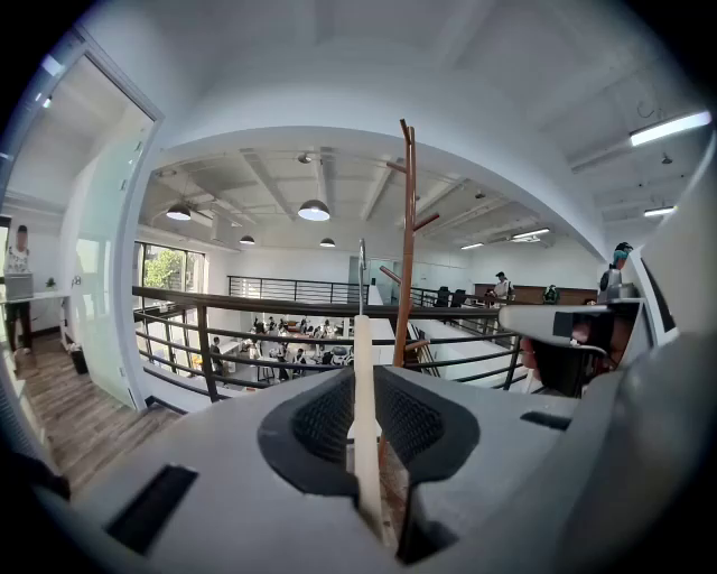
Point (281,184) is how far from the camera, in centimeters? About 375.3 centimeters.
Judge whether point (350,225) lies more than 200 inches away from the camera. Yes.
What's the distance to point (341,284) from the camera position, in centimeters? About 629.8 centimeters.
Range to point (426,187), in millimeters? About 3814 millimeters.
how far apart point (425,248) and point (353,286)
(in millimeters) About 3197 millimeters.
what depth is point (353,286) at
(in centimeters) About 642.7 centimeters.
